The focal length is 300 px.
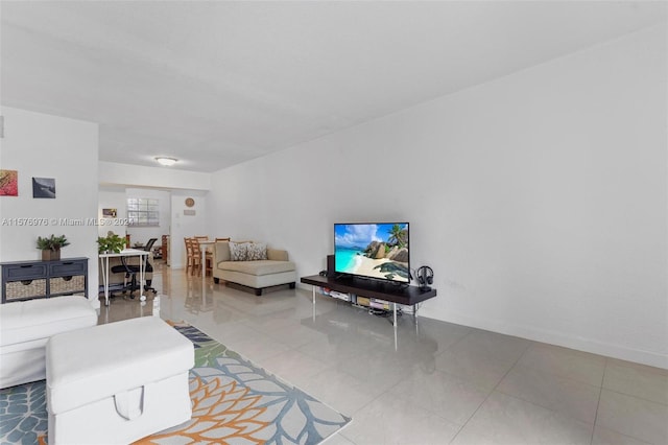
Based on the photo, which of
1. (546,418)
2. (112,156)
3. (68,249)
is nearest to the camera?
(546,418)

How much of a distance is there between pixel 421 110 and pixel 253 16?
2.42m

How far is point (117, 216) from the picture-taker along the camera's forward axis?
7949mm

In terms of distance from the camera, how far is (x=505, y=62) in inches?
116

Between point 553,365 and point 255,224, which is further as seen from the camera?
point 255,224

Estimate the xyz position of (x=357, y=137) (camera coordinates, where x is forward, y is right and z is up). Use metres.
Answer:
(4.71, 0.36, 1.31)

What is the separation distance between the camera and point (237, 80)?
3230 millimetres

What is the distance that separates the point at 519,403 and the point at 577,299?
4.54 feet

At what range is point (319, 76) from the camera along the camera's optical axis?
10.4ft

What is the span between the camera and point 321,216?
5309mm

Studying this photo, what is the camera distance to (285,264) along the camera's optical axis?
5598mm

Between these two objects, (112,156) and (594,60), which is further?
(112,156)

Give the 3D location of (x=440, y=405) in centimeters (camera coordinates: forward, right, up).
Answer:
(200, 70, -120)

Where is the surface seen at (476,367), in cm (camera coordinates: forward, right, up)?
(254, 119, -120)

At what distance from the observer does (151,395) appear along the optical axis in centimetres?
174

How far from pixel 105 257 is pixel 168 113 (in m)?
2.56

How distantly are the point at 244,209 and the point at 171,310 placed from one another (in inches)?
133

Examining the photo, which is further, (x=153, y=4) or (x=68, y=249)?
(x=68, y=249)

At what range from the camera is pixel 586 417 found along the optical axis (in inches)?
74.3

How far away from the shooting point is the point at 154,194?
1135 centimetres

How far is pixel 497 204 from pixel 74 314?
4.04 m

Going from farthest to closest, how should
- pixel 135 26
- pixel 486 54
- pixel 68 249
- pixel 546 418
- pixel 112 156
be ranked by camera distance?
1. pixel 112 156
2. pixel 68 249
3. pixel 486 54
4. pixel 135 26
5. pixel 546 418

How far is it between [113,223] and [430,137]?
26.2ft
